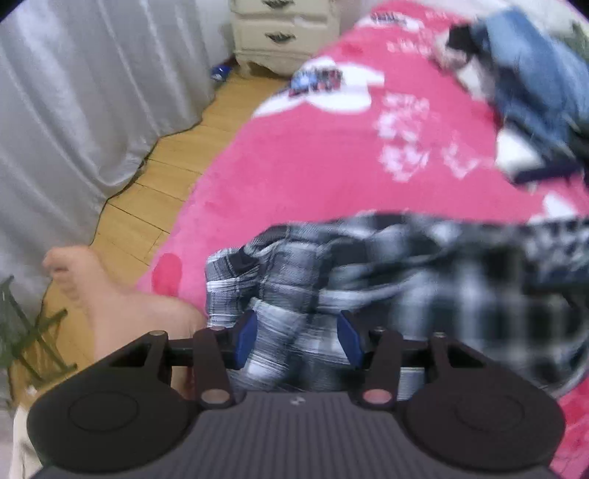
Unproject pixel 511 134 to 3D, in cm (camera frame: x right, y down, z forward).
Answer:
(36.7, -20.7, 33.6)

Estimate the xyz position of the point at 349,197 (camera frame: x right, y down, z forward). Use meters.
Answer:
(0.052, -0.059, 0.279)

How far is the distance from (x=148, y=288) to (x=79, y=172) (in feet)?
2.977

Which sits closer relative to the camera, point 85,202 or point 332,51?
point 332,51

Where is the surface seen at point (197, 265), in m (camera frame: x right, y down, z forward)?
(-0.095, 0.010, 0.246)

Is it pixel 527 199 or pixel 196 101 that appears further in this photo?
pixel 196 101

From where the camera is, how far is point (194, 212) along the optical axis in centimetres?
27.2

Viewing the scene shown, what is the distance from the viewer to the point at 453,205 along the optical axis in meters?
0.283

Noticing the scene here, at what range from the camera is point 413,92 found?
38.9 centimetres

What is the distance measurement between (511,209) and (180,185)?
1017 mm

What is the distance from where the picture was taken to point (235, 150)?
312 millimetres

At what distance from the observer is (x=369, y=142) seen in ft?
1.041

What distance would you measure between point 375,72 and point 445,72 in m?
0.183

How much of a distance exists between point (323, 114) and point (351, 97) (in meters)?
0.069

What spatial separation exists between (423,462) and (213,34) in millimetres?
1625

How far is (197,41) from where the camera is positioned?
913mm

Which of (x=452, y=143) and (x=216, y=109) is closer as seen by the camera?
(x=452, y=143)

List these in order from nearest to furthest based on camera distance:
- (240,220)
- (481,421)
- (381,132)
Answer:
(481,421), (240,220), (381,132)

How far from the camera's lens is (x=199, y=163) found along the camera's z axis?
3.280ft

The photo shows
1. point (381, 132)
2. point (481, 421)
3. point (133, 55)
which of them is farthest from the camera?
point (133, 55)

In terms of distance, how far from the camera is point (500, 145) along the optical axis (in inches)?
13.40

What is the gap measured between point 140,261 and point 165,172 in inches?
15.36

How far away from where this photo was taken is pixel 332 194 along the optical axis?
0.280m
